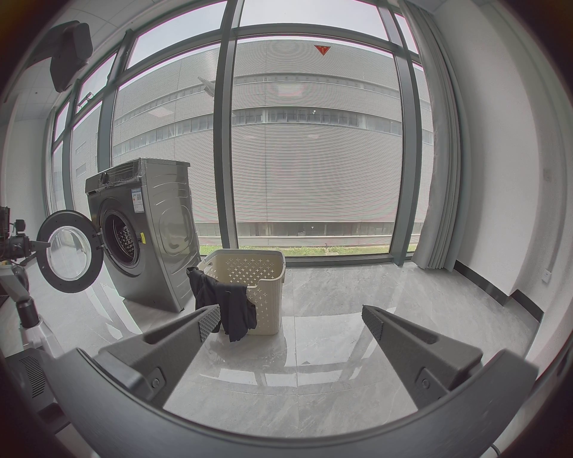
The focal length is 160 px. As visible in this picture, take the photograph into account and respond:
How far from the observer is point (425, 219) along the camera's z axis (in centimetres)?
102.9

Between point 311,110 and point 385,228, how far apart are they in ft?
3.870

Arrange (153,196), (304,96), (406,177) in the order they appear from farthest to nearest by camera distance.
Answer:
(406,177) > (304,96) > (153,196)

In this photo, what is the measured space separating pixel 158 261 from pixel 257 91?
4.206ft

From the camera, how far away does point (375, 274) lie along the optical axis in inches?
44.54

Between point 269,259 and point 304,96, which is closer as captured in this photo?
point 269,259

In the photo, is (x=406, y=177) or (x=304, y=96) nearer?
(x=304, y=96)

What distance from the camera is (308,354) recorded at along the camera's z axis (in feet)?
1.826

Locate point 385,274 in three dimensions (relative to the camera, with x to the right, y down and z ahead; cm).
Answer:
(80.7, 37.4, 111.6)

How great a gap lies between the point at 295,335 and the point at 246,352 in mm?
242

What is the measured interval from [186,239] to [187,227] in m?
0.072

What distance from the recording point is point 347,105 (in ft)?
3.116

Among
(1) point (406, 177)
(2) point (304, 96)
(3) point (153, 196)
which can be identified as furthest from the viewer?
(1) point (406, 177)

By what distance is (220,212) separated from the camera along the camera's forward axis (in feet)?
3.476

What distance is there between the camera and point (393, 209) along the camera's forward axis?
1220mm

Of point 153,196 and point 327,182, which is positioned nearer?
point 153,196

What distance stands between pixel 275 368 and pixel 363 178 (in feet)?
4.408

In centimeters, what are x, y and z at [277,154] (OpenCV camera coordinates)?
(-6.9, -54.8, 107.0)

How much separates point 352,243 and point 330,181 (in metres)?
0.587

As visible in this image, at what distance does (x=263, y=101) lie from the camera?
93.2cm

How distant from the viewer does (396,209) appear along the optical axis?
1.217 metres

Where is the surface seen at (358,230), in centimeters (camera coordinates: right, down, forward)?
(62.4, 2.0, 128.3)

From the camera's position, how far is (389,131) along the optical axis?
1.005m
